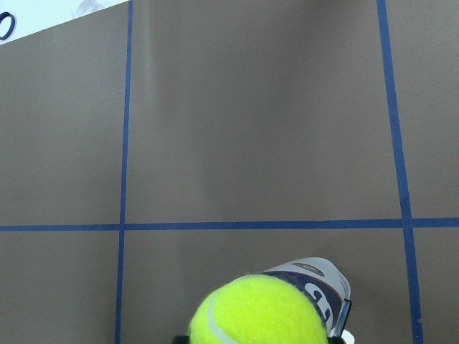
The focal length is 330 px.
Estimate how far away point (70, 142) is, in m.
0.602
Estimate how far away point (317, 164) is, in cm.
42.1
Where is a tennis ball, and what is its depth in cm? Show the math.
Pixel: (257, 308)
Opposite edges: (197, 309), (315, 309)
Size in the image = 315 - 197 = 118 px
Physical size ≈ 5.3 cm
Distance = focal length × physical size / size in the image = 330 × 5.3 / 118 = 14.8 cm
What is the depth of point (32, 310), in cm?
57.9
